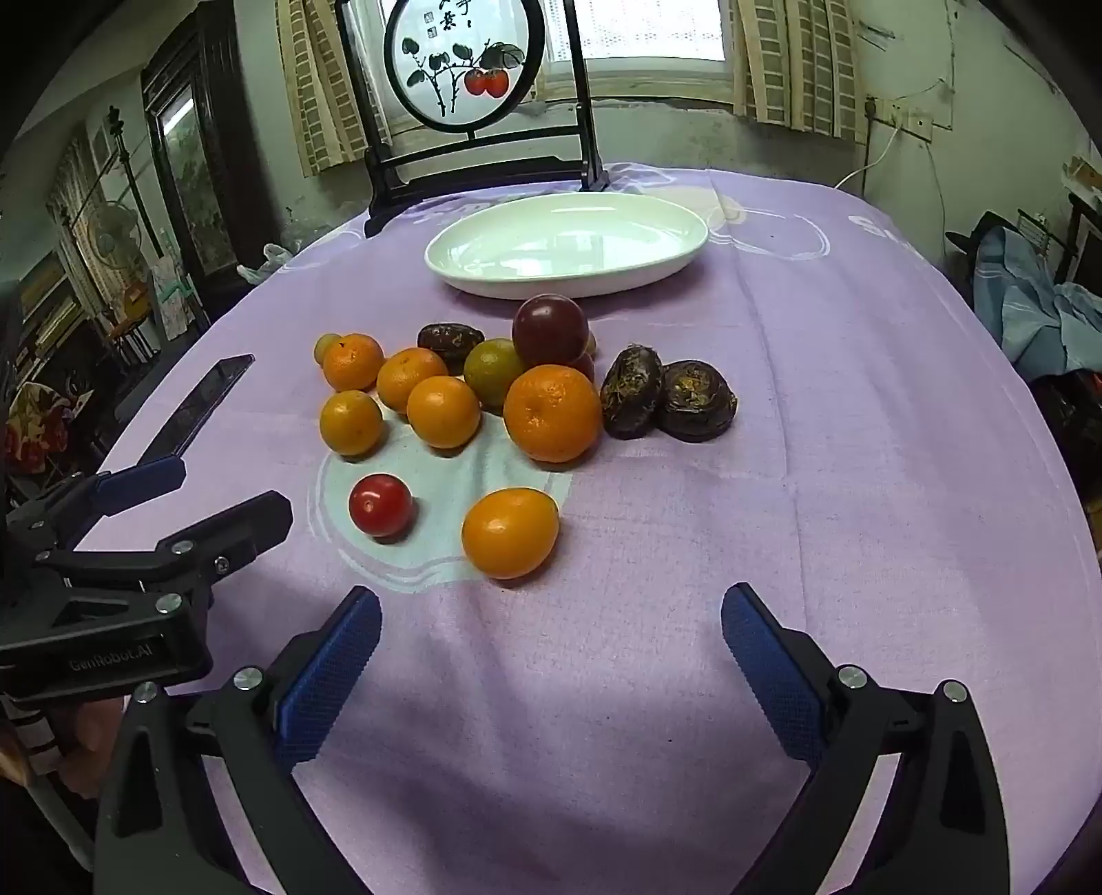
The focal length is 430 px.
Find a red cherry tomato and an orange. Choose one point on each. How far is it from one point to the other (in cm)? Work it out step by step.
Red cherry tomato: at (380, 501), depth ≈ 17.5 cm
Orange: at (552, 408), depth ≈ 18.3 cm
Gap in the image plane ≈ 8.6 cm
Depth gap = 18.3 - 17.5 = 0.8 cm
Distance = √(gap in the image plane² + depth gap²) = √(8.6² + 0.8²) = 8.6 cm
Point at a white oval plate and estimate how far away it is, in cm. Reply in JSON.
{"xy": [568, 244], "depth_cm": 37.7}
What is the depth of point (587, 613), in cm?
15.6
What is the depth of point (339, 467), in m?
0.225
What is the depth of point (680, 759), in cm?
11.5
